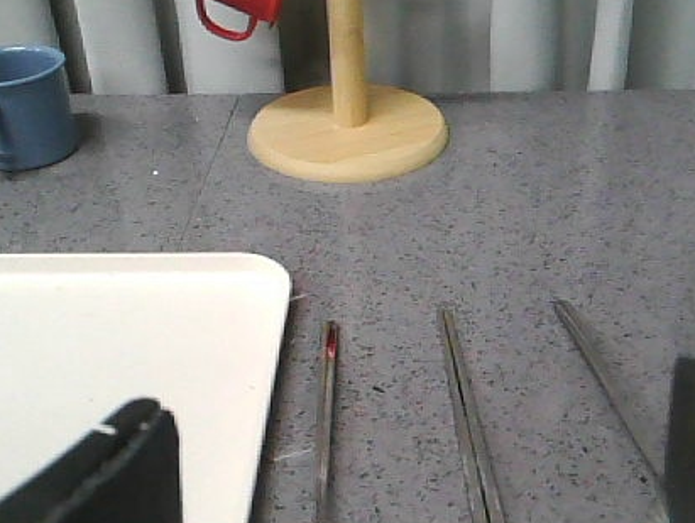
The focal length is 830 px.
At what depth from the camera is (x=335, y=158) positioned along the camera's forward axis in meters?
0.578

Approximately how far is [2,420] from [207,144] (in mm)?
284

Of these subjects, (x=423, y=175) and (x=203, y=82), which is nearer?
(x=423, y=175)

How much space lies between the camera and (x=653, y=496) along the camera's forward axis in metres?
0.342

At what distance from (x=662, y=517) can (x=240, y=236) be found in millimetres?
293

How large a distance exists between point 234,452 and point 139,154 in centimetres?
30.7

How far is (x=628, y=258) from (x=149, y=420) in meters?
0.422

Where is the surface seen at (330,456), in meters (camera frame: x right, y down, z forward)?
(-0.007, 0.085, 0.371)

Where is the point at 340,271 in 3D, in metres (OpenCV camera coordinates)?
(-0.004, 0.006, 0.486)

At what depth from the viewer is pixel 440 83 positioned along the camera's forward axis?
27.86 inches

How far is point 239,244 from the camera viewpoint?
1.684 ft

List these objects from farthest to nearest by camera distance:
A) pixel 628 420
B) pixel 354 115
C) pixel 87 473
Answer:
pixel 354 115, pixel 628 420, pixel 87 473

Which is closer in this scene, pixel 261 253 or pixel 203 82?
pixel 261 253

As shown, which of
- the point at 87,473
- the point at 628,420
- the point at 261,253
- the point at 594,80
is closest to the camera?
the point at 87,473

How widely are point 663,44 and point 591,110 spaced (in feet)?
0.314

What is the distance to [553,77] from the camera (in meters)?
0.692

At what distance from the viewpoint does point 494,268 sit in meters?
0.482

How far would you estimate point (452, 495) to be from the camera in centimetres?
35.0

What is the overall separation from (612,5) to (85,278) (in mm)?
447

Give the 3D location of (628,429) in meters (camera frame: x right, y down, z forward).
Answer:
(0.127, 0.076, 0.372)

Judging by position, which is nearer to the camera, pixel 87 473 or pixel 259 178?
pixel 87 473

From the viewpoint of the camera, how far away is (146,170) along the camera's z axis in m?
0.596

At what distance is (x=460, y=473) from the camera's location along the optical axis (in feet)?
1.178
